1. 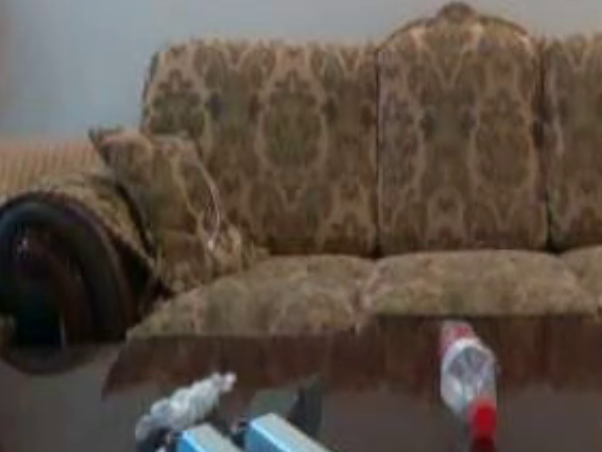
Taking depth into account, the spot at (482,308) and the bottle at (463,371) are 2.3 ft apart.
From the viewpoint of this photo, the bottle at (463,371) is 2.9 ft away.
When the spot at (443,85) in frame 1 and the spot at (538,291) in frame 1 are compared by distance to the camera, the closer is the spot at (538,291) in frame 1.
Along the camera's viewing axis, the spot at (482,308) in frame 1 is 5.1 ft out.
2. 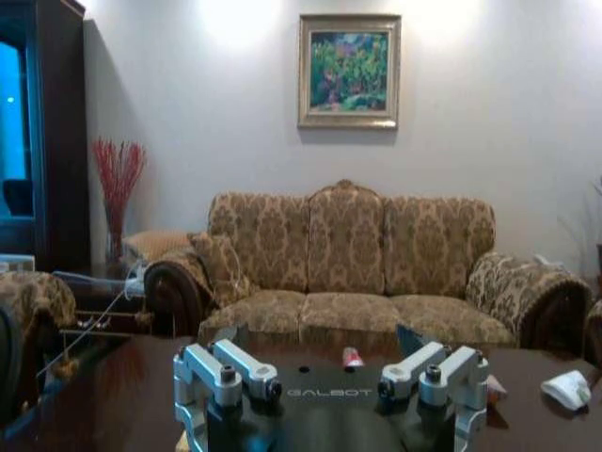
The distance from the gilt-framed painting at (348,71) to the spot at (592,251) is 7.1 ft.
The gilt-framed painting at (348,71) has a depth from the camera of 7.9 ft.
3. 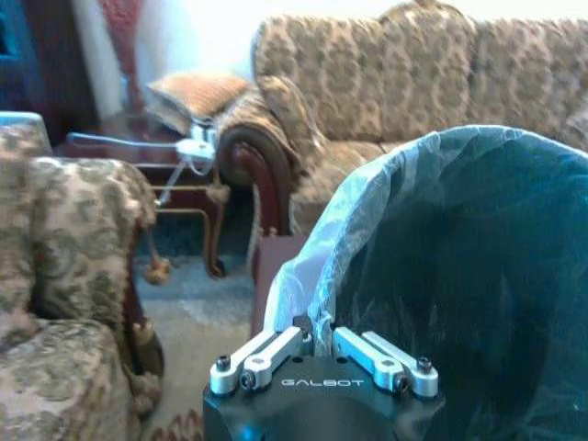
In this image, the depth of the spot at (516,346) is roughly 0.8 ft.
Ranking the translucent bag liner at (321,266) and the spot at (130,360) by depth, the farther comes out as the spot at (130,360).
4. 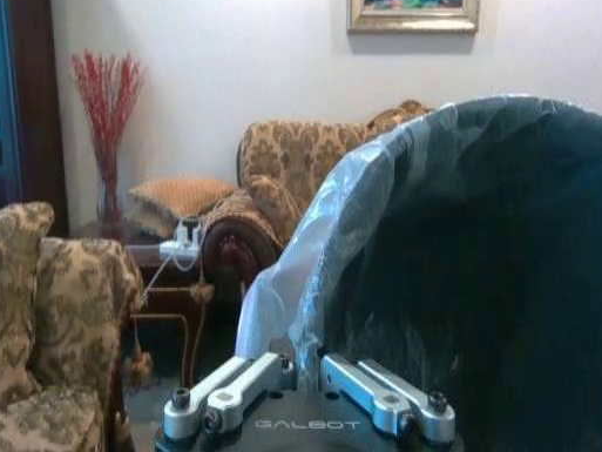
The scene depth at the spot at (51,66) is 7.0 ft.
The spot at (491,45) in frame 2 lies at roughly 7.6 ft from the camera.
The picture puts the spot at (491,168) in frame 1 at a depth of 7.0 ft.
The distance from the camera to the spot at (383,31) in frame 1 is 8.2 ft.
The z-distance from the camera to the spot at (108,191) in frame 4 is 6.9 ft.
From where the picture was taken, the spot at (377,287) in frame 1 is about 5.7 ft away.
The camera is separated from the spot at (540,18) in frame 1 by 7.8 ft.
